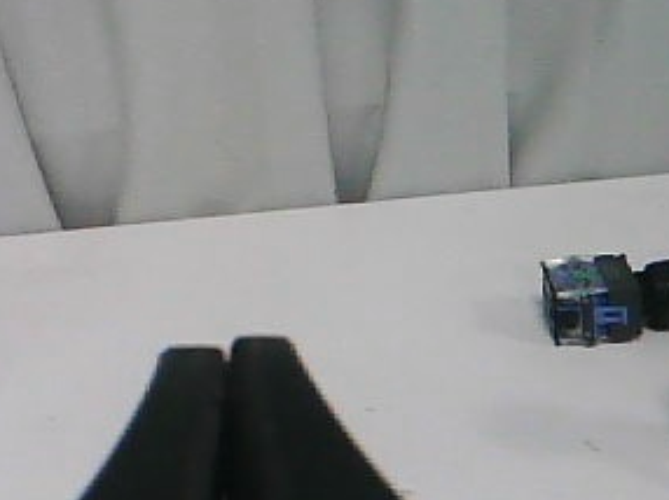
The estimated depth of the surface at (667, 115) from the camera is 64.3 cm.
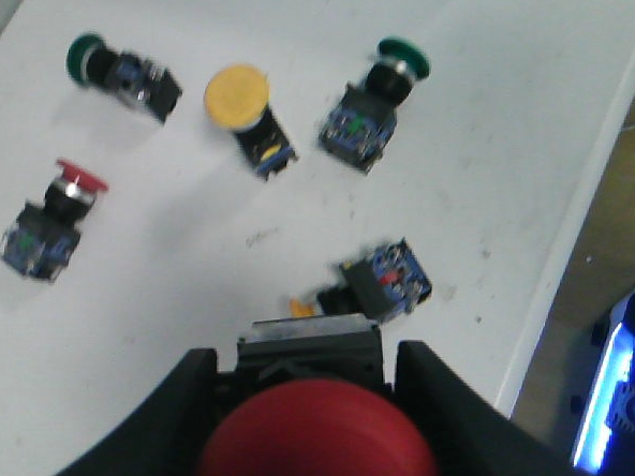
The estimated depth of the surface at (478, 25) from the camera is 34.4 cm.
